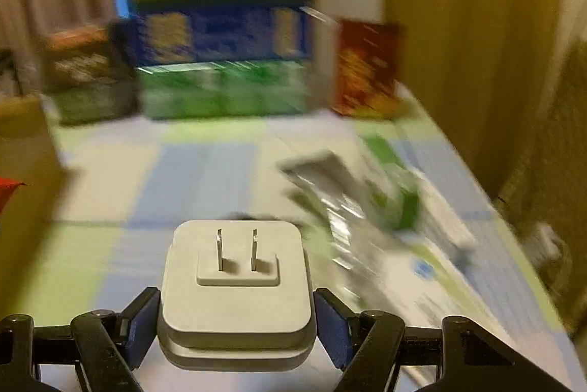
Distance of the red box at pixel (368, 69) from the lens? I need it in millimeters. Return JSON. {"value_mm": 523}
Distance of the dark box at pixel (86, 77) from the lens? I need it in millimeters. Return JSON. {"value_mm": 578}
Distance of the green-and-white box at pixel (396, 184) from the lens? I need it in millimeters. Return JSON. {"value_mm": 364}
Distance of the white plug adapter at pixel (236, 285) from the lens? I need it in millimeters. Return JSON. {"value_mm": 129}
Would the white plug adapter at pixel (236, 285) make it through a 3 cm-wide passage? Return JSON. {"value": false}
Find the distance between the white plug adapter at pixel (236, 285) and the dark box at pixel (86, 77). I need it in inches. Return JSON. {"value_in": 22.4}
